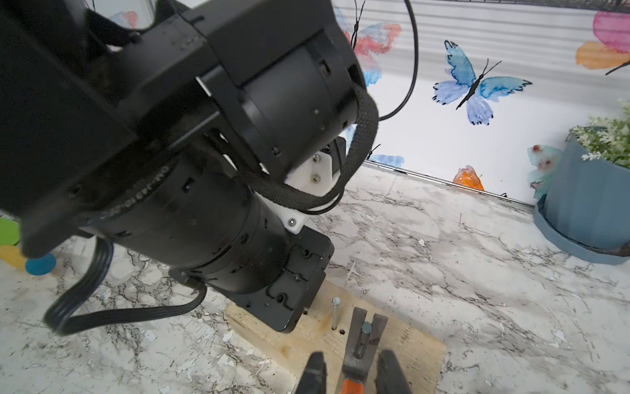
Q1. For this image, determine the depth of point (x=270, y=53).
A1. 10.7 cm

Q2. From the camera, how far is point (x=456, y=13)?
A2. 39.0 cm

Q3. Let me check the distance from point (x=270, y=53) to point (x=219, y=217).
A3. 6.7 cm

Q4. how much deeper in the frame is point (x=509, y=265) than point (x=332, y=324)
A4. 9.1 cm

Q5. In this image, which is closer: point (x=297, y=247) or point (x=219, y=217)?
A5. point (x=219, y=217)

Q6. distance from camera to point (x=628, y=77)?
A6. 32.0 cm

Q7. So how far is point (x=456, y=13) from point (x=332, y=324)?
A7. 43.6 cm

